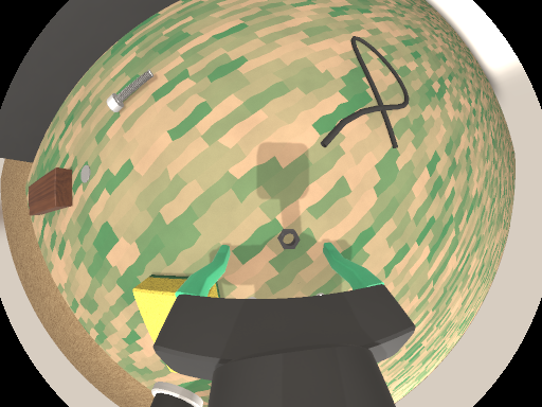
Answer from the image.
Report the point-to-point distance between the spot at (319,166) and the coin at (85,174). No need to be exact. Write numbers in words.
twenty-seven centimetres
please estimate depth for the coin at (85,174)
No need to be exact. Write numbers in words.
thirteen centimetres
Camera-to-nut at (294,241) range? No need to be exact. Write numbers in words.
fifteen centimetres
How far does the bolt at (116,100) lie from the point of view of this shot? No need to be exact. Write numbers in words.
twelve centimetres
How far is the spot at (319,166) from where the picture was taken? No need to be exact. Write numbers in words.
sixteen centimetres
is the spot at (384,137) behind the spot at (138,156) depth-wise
yes
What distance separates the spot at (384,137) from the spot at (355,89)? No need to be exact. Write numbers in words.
six centimetres
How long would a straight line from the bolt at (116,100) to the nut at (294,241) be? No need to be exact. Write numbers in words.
twenty-four centimetres
